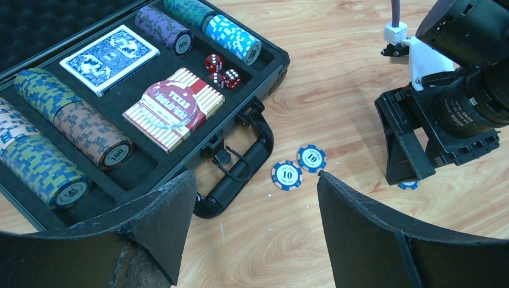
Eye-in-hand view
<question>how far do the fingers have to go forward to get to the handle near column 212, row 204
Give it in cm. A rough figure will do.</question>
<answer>5 cm</answer>
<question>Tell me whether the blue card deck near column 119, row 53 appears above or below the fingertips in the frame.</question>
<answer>above</answer>
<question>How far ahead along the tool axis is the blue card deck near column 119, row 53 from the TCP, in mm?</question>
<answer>198 mm</answer>
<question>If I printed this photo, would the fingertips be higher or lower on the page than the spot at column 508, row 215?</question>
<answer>higher</answer>
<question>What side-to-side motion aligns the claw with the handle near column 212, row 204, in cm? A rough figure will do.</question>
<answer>left by 5 cm</answer>
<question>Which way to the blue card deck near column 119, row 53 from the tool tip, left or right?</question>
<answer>left</answer>
